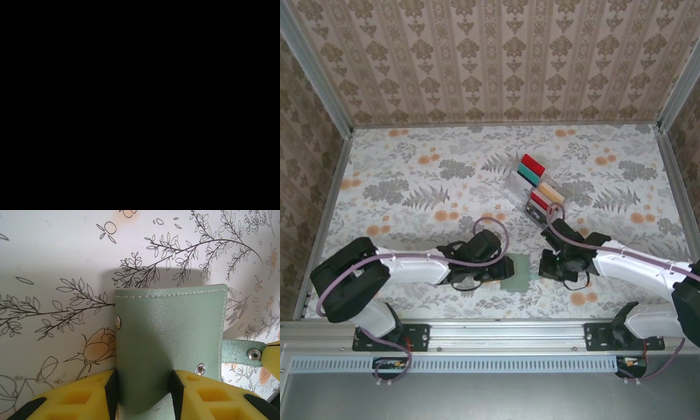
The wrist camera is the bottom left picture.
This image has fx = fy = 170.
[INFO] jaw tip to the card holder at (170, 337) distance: 28 millimetres
